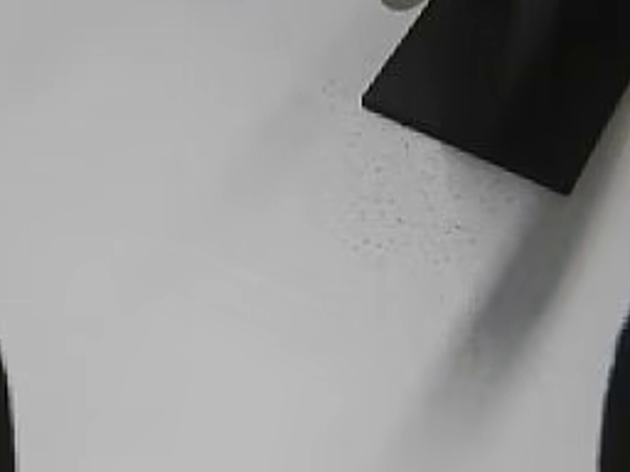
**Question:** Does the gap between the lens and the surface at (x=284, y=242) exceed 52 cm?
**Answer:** No.

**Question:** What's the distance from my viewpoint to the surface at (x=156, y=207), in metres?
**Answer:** Approx. 0.392 m.

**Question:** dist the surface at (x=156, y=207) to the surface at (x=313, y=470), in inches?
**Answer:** Approx. 4.0 in.

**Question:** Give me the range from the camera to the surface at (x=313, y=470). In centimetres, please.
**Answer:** Approx. 34.4 cm.

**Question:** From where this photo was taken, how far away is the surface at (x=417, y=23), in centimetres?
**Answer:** Approx. 42.8 cm.

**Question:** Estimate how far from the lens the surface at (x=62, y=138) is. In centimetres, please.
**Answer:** Approx. 40.7 cm.

